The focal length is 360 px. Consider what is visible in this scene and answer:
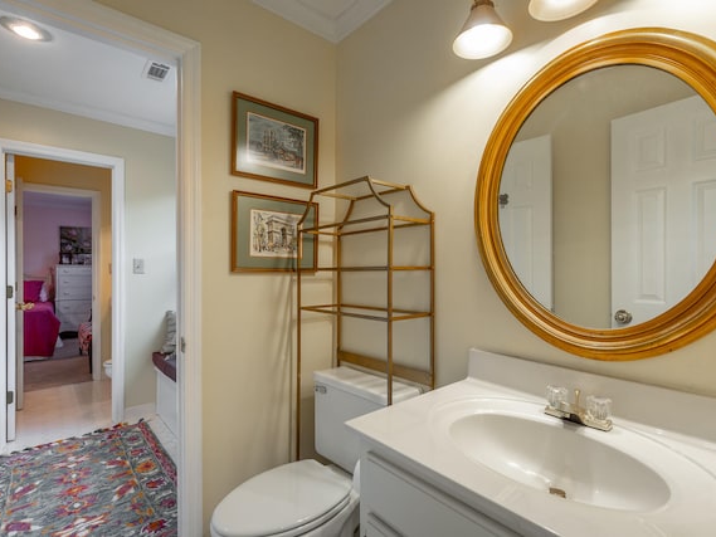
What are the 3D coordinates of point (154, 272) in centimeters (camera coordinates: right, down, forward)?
(-172, 3, 304)

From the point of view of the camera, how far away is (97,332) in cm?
363

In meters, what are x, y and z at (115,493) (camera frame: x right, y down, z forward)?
(-1.31, 1.22, 1.95)

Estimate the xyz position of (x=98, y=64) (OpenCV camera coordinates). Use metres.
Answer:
(-1.56, -1.23, 2.17)

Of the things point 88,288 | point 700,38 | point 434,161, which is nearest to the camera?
point 700,38

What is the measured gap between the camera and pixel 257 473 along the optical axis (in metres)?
1.63

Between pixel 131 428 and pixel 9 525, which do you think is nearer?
pixel 9 525

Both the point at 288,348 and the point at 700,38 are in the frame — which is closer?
the point at 700,38

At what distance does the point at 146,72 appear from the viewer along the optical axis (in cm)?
224

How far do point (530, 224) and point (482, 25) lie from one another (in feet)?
2.01

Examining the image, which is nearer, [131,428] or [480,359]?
[480,359]

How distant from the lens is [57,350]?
4.96 meters

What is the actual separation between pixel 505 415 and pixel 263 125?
1513 millimetres

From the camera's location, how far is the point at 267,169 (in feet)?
5.46

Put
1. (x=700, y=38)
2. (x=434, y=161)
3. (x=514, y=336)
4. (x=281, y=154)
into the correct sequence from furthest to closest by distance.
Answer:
(x=281, y=154) > (x=434, y=161) > (x=514, y=336) > (x=700, y=38)

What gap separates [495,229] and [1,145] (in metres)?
3.16

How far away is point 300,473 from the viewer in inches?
55.1

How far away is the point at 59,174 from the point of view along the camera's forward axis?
3.56 m

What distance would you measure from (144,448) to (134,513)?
2.31ft

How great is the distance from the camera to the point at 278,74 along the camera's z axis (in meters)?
1.71

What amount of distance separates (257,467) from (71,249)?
20.9ft

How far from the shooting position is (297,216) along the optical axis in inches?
69.2

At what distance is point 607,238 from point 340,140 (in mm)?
1330
